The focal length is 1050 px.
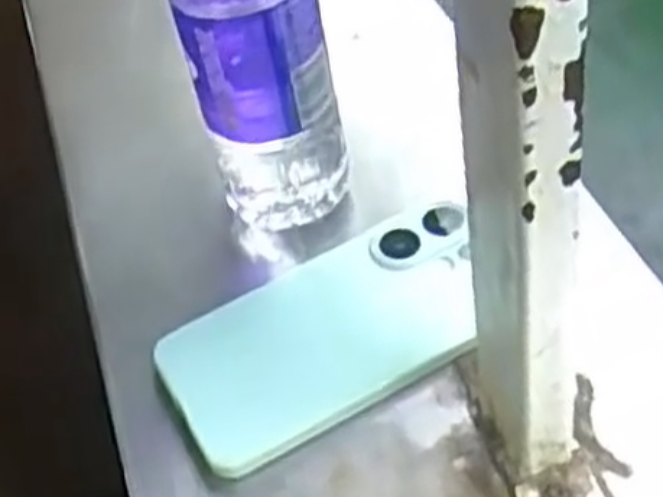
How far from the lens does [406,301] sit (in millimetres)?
463

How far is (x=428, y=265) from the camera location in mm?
476

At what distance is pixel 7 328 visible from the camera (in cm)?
94.3

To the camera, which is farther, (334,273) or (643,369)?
(334,273)

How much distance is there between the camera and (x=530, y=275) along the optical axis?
12.72 inches

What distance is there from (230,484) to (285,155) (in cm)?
15.0

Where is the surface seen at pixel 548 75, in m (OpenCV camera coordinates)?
(0.054, -0.043, 0.265)

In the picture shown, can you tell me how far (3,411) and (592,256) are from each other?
77.3 cm

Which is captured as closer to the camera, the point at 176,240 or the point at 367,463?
the point at 367,463

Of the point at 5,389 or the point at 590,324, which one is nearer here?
the point at 590,324

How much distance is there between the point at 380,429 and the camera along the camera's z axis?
0.433 meters

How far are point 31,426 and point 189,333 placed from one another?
0.670 metres

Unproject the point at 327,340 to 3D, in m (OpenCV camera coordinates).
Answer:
(-0.002, 0.038, 0.452)

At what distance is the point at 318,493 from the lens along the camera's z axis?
1.368 ft

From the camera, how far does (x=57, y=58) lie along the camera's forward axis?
2.541 feet

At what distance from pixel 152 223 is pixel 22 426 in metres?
0.445

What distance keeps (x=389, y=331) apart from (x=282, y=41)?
0.130 meters

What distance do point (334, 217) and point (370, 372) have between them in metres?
0.099

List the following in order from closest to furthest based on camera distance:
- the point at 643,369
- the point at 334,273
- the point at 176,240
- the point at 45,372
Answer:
the point at 643,369
the point at 334,273
the point at 176,240
the point at 45,372

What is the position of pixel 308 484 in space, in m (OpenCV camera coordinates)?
(-0.010, 0.091, 0.420)

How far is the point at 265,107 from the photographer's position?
44.8 centimetres

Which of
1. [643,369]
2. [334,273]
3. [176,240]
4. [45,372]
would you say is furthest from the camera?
[45,372]

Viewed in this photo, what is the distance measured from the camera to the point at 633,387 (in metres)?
0.424
